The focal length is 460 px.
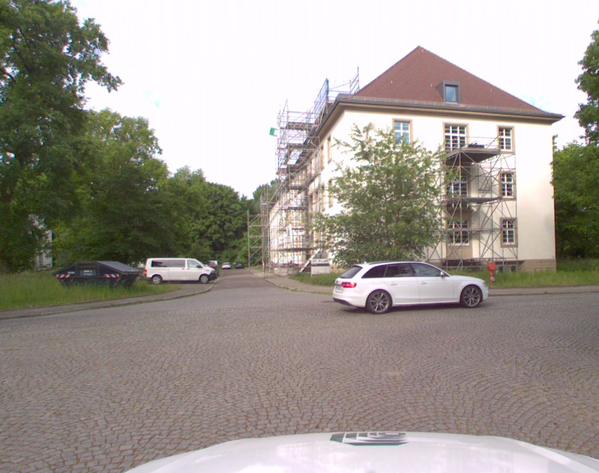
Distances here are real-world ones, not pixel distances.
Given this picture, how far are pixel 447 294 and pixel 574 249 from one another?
4819cm

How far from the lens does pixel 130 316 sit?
13607 mm

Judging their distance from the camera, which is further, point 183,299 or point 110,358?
point 183,299

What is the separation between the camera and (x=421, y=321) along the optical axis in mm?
10314

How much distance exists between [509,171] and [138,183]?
37.8 m

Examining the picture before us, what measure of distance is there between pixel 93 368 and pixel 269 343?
8.93 ft

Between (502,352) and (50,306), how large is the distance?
58.2 ft

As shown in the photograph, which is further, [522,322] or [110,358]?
[522,322]

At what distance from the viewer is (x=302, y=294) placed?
21083mm

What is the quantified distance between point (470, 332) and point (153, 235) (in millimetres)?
48948

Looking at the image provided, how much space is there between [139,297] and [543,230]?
1131 inches

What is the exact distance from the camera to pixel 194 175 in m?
65.6

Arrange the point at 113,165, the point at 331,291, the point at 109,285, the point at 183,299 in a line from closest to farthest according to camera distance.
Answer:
the point at 331,291
the point at 183,299
the point at 109,285
the point at 113,165

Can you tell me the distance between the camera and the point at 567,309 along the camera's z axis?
11.6 meters

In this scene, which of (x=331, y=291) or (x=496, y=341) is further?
(x=331, y=291)

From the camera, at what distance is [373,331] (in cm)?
931

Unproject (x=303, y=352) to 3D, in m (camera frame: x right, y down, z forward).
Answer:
(0.10, 1.84, 7.41)

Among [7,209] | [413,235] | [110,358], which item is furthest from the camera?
[7,209]

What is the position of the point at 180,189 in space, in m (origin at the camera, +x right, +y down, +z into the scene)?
(-15.29, -6.04, 65.02)

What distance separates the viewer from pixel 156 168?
204ft

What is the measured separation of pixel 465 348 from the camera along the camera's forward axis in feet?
24.2

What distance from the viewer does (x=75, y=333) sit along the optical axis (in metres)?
10.8

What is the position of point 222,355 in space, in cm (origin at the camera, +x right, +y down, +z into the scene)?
(-115, 187, 747)
